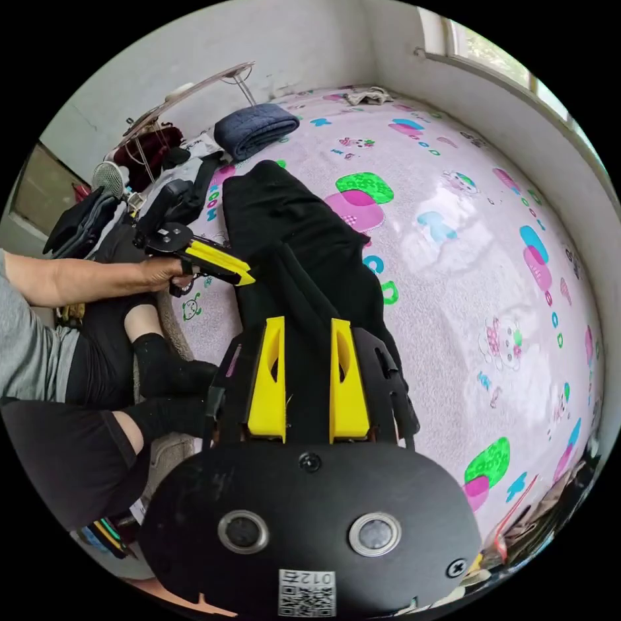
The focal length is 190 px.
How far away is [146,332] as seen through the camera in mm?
697

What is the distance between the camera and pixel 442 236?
723mm

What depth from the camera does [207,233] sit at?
0.962 meters

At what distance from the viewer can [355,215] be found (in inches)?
32.30

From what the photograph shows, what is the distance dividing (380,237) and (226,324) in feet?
2.601

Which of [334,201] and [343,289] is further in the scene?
[334,201]

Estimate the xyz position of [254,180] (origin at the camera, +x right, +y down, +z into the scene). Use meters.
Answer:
(-0.309, -0.714, 0.857)

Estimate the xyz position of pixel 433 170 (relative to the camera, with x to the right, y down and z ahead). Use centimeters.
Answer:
(80.1, -92.3, 85.3)

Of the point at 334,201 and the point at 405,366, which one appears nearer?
the point at 405,366

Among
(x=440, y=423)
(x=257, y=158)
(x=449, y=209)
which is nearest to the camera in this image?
(x=440, y=423)

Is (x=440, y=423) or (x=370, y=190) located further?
(x=370, y=190)

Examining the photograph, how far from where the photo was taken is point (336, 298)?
617 mm

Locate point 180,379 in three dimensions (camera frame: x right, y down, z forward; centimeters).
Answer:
(-48.9, 25.4, 57.0)

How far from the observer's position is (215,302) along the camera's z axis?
2.711 ft

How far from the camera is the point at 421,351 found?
0.617 meters

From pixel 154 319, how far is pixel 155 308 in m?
0.073

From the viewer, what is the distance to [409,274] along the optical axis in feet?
2.304

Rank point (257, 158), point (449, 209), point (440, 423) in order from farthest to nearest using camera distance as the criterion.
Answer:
1. point (257, 158)
2. point (449, 209)
3. point (440, 423)

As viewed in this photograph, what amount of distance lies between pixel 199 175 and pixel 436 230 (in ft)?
5.291

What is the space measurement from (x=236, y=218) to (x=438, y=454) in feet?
4.488

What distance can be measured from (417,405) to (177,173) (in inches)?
83.41

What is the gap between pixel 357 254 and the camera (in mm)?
639

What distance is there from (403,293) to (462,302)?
27.6 centimetres
